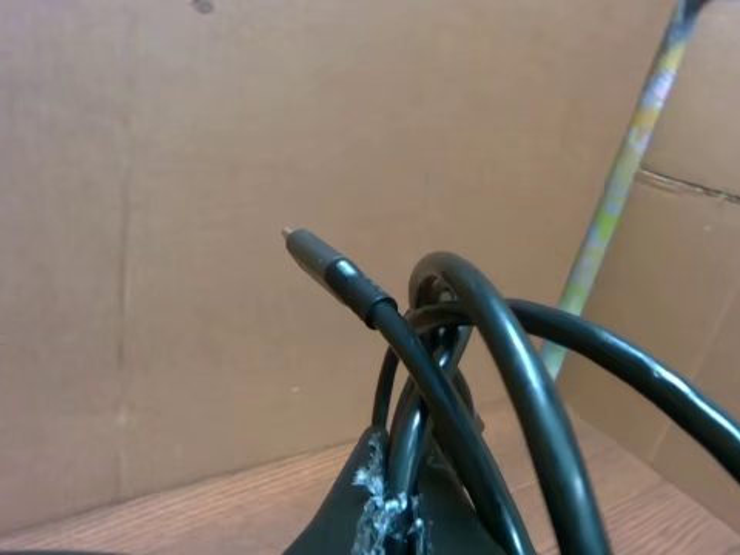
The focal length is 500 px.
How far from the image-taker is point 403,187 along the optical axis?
1.944 ft

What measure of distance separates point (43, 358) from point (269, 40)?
0.356 metres

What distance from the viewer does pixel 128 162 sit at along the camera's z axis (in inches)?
17.55

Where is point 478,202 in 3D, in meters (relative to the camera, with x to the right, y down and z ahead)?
(0.146, -0.100, 0.661)

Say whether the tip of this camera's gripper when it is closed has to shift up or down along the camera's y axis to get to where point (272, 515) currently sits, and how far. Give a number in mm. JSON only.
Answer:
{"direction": "down", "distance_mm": 244}

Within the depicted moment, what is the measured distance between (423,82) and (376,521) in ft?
1.783

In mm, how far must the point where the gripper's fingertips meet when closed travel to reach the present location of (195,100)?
431

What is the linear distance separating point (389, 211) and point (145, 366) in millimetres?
312

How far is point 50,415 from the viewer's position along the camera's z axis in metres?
0.505

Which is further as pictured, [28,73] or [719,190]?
[719,190]

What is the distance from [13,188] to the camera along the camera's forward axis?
1.364 feet

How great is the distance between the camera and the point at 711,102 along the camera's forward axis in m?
0.690

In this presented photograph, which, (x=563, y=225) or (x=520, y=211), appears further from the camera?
(x=563, y=225)

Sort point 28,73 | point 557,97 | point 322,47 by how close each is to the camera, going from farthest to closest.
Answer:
1. point 557,97
2. point 322,47
3. point 28,73

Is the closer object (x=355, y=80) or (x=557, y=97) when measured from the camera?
(x=355, y=80)

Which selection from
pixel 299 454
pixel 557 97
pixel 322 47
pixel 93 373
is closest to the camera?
pixel 322 47

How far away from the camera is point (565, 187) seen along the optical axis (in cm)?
73.5

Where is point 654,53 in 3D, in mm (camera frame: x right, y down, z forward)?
(420, -332, 704)

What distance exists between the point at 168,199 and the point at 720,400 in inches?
30.21

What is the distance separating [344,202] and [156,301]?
218mm

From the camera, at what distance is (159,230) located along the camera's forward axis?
48.3 centimetres

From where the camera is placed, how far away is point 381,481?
0.236 ft

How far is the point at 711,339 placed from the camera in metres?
0.696

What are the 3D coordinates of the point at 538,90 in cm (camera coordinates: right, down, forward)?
(21.7, -24.1, 62.7)

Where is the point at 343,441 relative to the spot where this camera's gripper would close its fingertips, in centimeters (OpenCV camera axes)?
(-4.4, 20.3, 63.1)

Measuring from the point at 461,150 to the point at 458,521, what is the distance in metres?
0.588

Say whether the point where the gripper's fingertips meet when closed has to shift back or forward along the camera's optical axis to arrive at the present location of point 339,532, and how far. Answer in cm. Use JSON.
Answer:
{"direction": "back", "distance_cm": 3.6}
